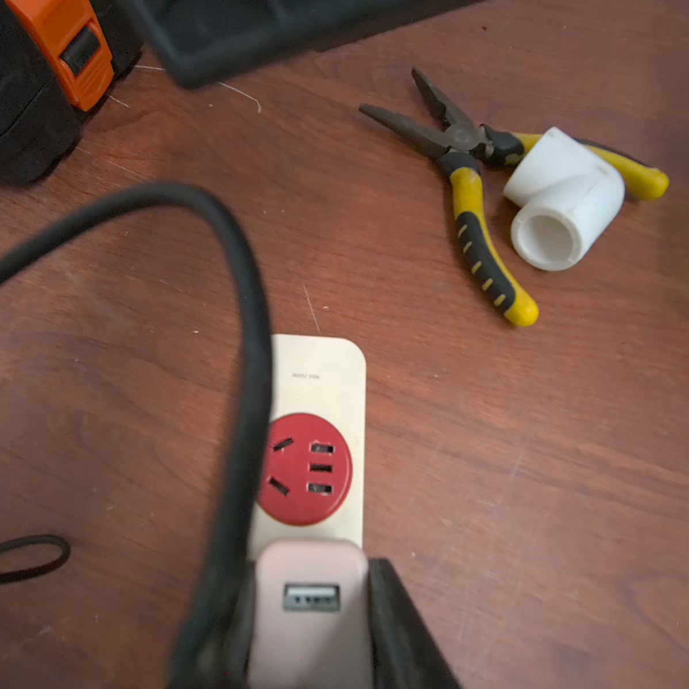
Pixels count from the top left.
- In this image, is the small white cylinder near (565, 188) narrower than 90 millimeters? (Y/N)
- Y
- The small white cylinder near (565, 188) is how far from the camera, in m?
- 0.159 meters
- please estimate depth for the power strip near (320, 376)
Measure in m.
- 0.156 meters
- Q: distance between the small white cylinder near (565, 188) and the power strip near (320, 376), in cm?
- 12.4 centimeters
